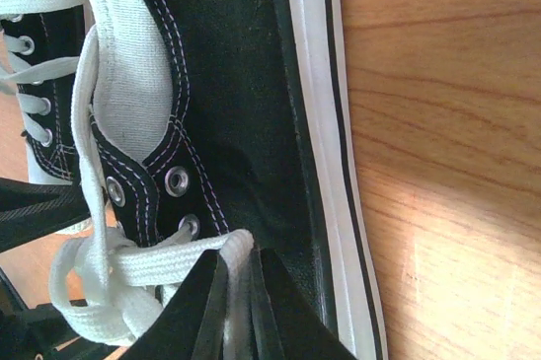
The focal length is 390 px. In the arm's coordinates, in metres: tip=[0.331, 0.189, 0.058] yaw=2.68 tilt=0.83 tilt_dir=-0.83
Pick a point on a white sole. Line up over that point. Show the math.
White sole: pixel (358, 309)
Where the gripper would land: (291, 240)
Gap right in the image ≈ 0.016 m
Gap up in the image ≈ -0.020 m
Image right, in the arm's axes = (cos(yaw), sin(yaw)) = (cos(2.68), sin(2.68)) = (-0.895, 0.445)
Image up, in the arm's axes = (-sin(yaw), cos(yaw)) = (-0.445, -0.895)
Move = gap right × image right + gap up × image up = 0.016 × (-0.895, 0.445) + (-0.020) × (-0.445, -0.895) = (-0.005, 0.025) m
New position = tip + move = (0.331, 0.189) + (-0.005, 0.025) = (0.326, 0.214) m
Distance to move = √((-0.005)² + 0.025²) = 0.025 m
Lined up before moving (within 0.02 m)? 0.025 ≥ 0.02, so no
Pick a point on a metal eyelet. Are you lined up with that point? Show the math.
Metal eyelet: pixel (177, 178)
Where the gripper would land: (291, 240)
Gap right in the image ≈ -0.035 m
Gap up in the image ≈ 0.013 m
Image right, in the arm's axes = (cos(yaw), sin(yaw)) = (cos(2.68), sin(2.68)) = (-0.895, 0.445)
Image up, in the arm's axes = (-sin(yaw), cos(yaw)) = (-0.445, -0.895)
Move = gap right × image right + gap up × image up = -0.035 × (-0.895, 0.445) + 0.013 × (-0.445, -0.895) = (0.026, -0.027) m
New position = tip + move = (0.331, 0.189) + (0.026, -0.027) = (0.357, 0.162) m
Distance to move = √(0.026² + (-0.027)²) = 0.037 m
Lined up (within 0.02 m)? 0.037 ≥ 0.02, so no
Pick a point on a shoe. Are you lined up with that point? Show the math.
Shoe: pixel (209, 120)
Where the gripper would land: (291, 240)
Gap right in the image ≈ -0.029 m
Gap up in the image ≈ 0.031 m
Image right, in the arm's axes = (cos(yaw), sin(yaw)) = (cos(2.68), sin(2.68)) = (-0.895, 0.445)
Image up, in the arm's axes = (-sin(yaw), cos(yaw)) = (-0.445, -0.895)
Move = gap right × image right + gap up × image up = -0.029 × (-0.895, 0.445) + 0.031 × (-0.445, -0.895) = (0.012, -0.041) m
New position = tip + move = (0.331, 0.189) + (0.012, -0.041) = (0.343, 0.148) m
Distance to move = √(0.012² + (-0.041)²) = 0.043 m
Lined up (within 0.02 m)? 0.043 ≥ 0.02, so no
